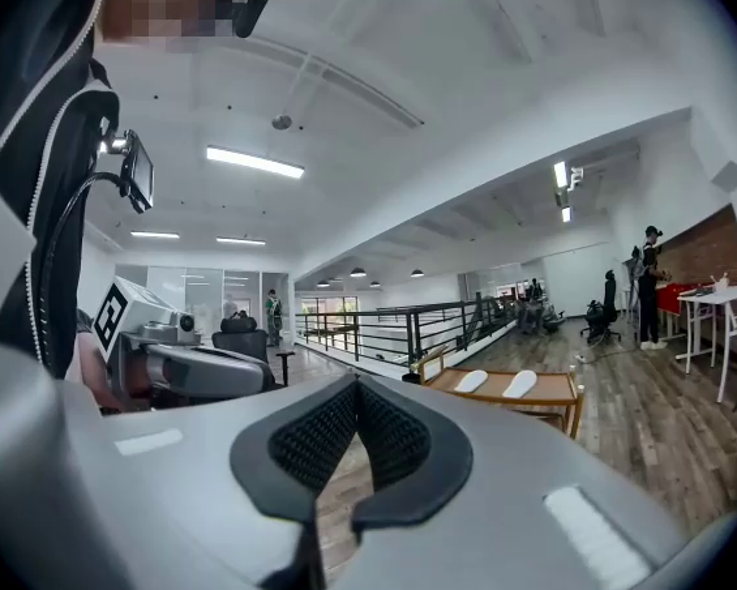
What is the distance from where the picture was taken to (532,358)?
2.571 meters

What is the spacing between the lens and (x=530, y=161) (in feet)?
3.924

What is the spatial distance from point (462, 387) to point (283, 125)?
243.3 cm

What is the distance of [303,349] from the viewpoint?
5.197 metres

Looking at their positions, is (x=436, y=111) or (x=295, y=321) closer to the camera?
(x=436, y=111)

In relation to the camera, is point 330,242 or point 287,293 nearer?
point 330,242

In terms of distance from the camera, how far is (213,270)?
15.117 feet

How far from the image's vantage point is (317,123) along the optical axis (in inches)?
82.64

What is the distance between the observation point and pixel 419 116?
6.351 ft

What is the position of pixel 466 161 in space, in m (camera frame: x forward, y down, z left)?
(1.694, -1.392, -1.055)

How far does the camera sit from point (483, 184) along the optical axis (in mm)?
1594

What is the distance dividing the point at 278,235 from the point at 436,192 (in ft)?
16.695

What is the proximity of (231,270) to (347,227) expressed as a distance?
12.397 ft

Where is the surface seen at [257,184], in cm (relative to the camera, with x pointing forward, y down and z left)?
(328.1, -220.5, 225.0)

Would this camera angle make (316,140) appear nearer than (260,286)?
Yes

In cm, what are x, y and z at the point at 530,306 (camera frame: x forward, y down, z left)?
(398.6, 33.5, -385.8)

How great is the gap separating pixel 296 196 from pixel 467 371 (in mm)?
4442

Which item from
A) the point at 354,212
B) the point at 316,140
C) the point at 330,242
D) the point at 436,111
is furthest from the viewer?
the point at 330,242

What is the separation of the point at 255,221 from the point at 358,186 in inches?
129.95

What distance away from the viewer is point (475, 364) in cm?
289.5

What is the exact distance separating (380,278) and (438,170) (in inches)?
199.11

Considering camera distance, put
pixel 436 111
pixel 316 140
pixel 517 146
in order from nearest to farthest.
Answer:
pixel 517 146 < pixel 436 111 < pixel 316 140

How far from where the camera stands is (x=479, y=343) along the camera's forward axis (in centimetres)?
383.1
